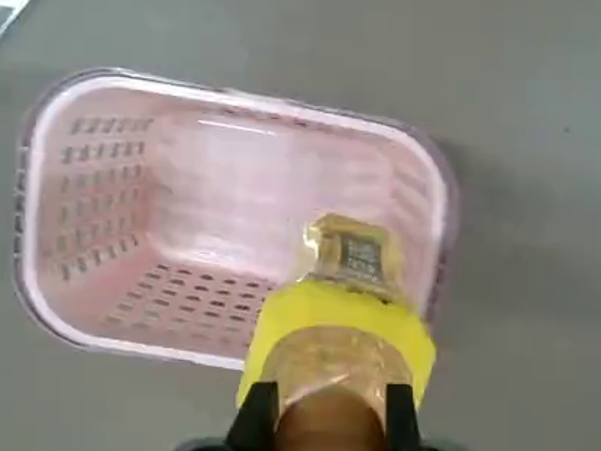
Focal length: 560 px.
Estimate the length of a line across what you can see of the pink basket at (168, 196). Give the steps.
Physical size ≈ 19.5 cm
Edge pixels: (207, 362), (255, 95)
Size in pixels = √((255 - 207)² + (362 - 95)²) = 271 px
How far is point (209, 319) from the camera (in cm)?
47.1
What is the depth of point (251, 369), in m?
0.175
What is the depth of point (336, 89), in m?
0.541
